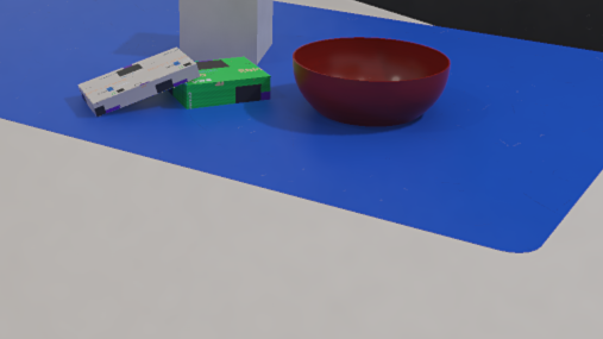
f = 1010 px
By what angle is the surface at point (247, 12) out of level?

approx. 90 deg

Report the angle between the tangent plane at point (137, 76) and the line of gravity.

approx. 74 deg

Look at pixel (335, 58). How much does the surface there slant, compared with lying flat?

approx. 73 deg

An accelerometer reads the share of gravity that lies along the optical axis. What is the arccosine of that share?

approx. 67 deg

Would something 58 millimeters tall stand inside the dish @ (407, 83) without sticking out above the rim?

no

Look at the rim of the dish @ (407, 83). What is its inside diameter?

approx. 113 millimeters

